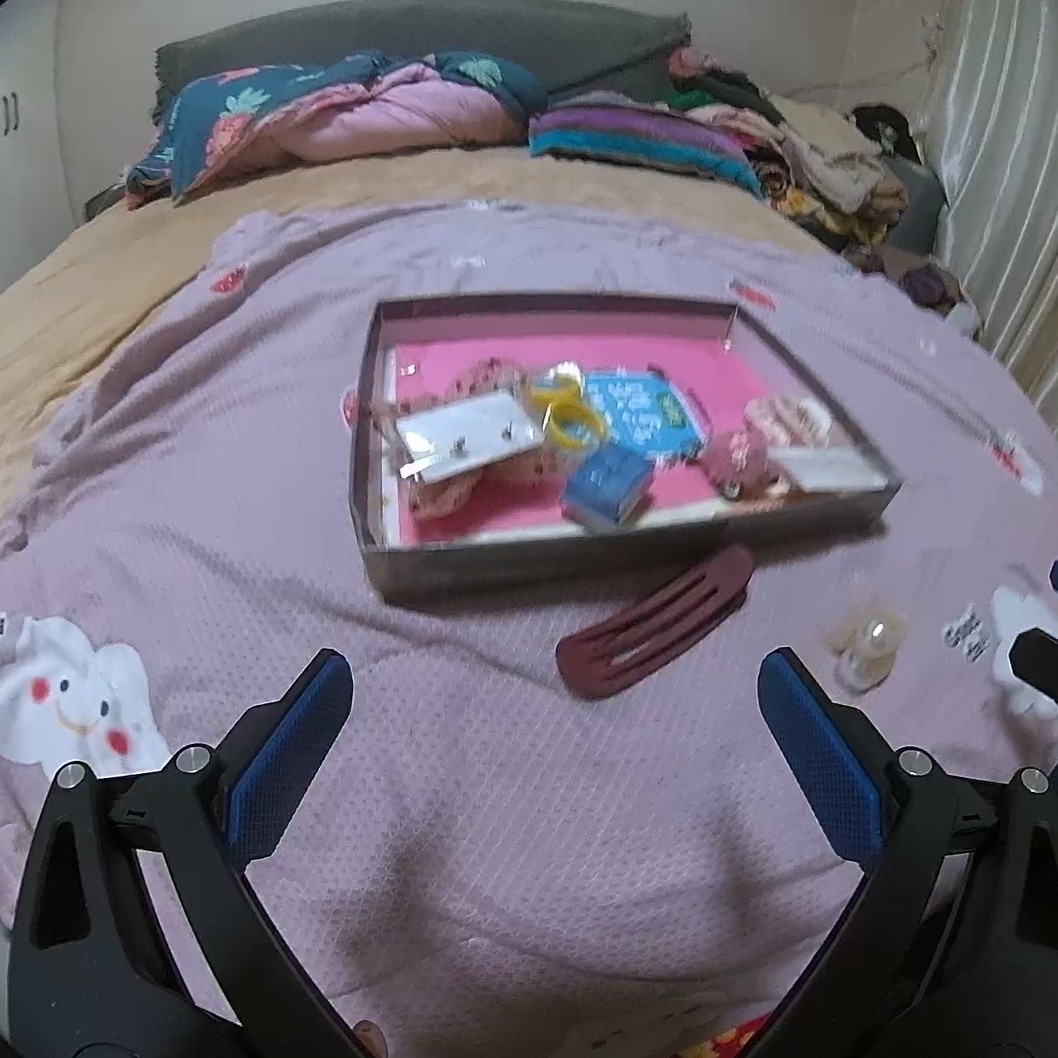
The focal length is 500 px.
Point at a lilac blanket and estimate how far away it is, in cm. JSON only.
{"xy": [187, 505], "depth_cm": 22.8}
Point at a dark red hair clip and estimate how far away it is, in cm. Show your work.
Position in the image: (655, 623)
Opposite edges: (646, 597), (679, 657)
Apparent size = √((679 − 646)² + (657 − 597)²) = 68 px
Actual size ≈ 3.1 cm
Distance = focal length × actual size / apparent size = 500 × 3.1 / 68 = 22.8 cm
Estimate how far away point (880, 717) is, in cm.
19.5
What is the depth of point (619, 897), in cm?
14.2
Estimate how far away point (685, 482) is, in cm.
27.9
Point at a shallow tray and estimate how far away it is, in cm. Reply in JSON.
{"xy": [382, 562], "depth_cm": 18.9}
